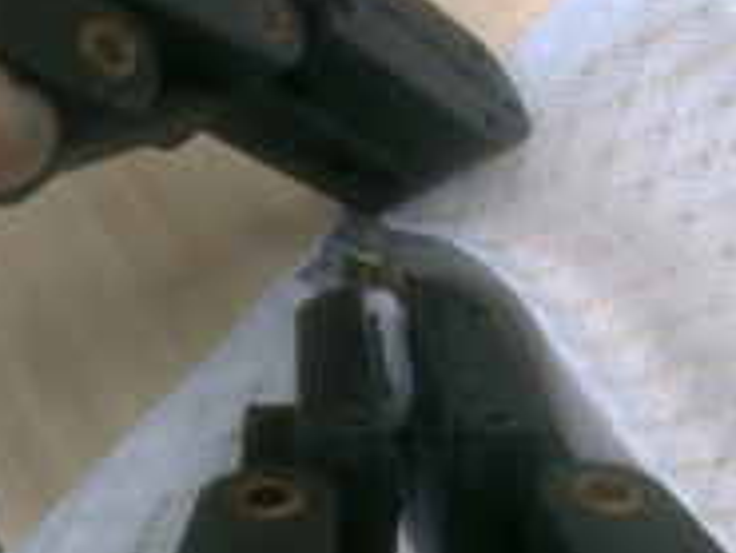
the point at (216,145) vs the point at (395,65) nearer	The point at (395,65).
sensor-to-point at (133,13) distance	74 millimeters.
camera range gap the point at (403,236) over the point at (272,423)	30 millimeters.
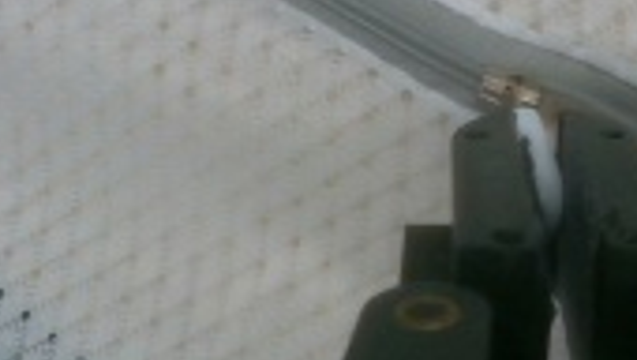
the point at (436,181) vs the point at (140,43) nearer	The point at (436,181).
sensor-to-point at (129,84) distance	167 millimeters.
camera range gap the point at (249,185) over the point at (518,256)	82 millimeters.
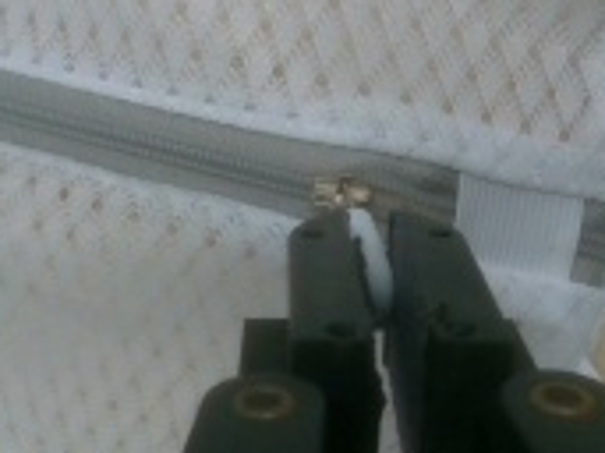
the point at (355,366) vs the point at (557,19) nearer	The point at (355,366).
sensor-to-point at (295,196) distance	149 millimeters.
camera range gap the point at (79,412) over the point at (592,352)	32 millimeters.
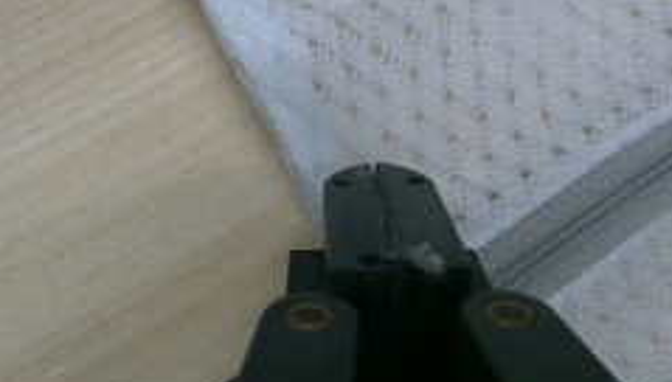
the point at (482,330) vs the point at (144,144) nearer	The point at (482,330).
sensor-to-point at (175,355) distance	110 millimeters.
